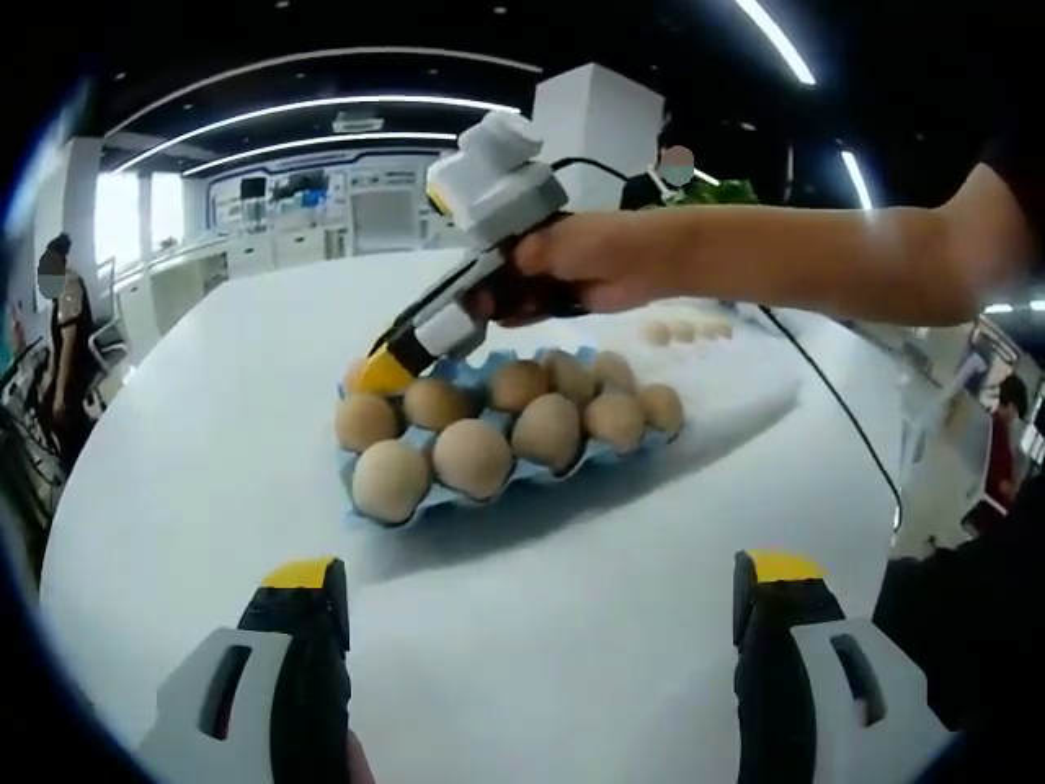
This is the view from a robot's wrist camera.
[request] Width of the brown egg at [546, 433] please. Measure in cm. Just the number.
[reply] 3.8
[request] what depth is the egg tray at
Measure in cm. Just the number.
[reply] 18.3
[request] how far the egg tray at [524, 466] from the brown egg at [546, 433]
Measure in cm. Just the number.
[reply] 2.3
